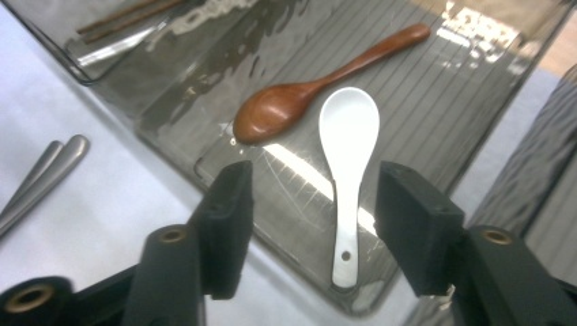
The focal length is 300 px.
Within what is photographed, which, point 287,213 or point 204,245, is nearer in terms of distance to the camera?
point 204,245

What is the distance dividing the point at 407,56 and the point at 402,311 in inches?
7.69

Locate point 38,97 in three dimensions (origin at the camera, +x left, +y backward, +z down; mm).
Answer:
(234, -275, -62)

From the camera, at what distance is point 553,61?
0.232 meters

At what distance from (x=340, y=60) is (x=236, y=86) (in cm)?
9.2

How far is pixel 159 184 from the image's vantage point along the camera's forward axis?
23.3 cm

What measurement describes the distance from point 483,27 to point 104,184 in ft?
1.117

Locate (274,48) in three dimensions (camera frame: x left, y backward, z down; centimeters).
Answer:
(1.2, -26.0, -10.1)

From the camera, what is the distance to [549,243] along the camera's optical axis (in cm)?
19.0

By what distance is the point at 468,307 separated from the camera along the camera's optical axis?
0.204ft

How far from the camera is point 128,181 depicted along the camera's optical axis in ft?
0.777

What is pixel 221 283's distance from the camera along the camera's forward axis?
7.4cm

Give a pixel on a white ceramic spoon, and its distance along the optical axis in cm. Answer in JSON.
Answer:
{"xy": [344, 169], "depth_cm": 20.6}

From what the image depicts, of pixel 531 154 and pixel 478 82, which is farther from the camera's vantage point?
pixel 478 82

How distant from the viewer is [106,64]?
27.2 centimetres

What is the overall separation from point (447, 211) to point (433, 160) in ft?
0.527

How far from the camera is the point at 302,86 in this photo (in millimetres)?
234

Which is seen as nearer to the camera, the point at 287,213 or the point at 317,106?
the point at 287,213
